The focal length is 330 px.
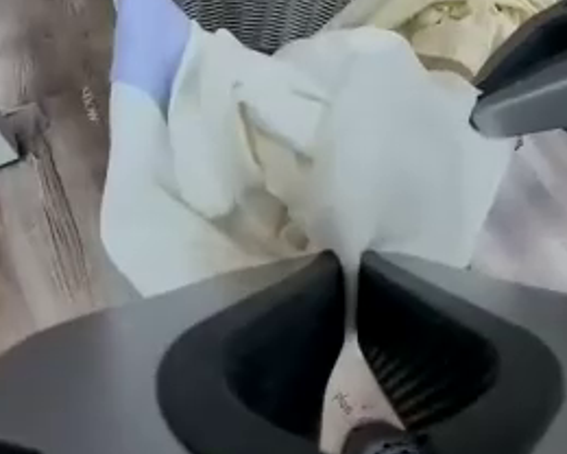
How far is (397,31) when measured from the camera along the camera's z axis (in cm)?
29.7

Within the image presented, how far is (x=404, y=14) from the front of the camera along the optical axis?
0.28 metres

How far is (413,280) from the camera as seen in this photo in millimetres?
93

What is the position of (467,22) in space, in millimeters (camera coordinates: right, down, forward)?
(161, -168, 217)

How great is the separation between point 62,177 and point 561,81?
2.114 ft

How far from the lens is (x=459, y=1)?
235 millimetres

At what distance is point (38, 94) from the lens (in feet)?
1.74

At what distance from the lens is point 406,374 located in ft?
0.32

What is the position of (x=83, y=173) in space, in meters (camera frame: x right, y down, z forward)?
(-0.335, -0.068, 0.528)

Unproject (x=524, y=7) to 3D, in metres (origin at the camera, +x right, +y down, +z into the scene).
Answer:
(0.241, -0.200, 0.220)

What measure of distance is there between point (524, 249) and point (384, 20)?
728 millimetres

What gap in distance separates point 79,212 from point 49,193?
6.4cm

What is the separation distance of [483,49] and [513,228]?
27.22 inches

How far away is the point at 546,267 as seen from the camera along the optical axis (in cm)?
73.6

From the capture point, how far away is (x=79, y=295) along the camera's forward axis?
0.49 metres

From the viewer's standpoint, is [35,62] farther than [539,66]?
Yes

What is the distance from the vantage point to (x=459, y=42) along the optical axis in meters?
0.22

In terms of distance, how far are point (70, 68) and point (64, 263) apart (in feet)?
1.21

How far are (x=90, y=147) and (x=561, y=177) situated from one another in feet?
4.10
